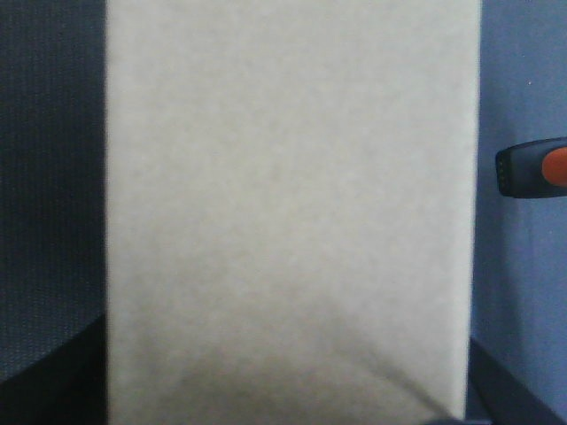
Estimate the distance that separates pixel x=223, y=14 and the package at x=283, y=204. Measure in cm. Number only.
3.1
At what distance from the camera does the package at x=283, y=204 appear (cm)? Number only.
6.9
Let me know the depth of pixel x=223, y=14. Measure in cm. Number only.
6.8
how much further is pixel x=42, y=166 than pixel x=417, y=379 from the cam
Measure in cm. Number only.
12.4
